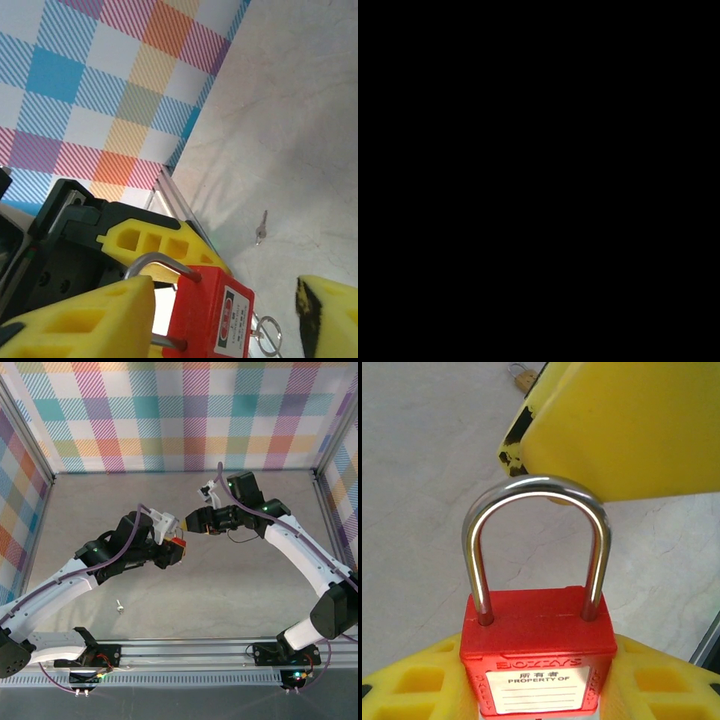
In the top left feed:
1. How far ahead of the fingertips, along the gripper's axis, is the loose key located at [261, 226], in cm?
Estimated 31.4 cm.
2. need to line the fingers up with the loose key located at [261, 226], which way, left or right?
It's right for the loose key located at [261, 226].
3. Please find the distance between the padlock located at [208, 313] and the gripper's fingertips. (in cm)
roughly 3.4 cm
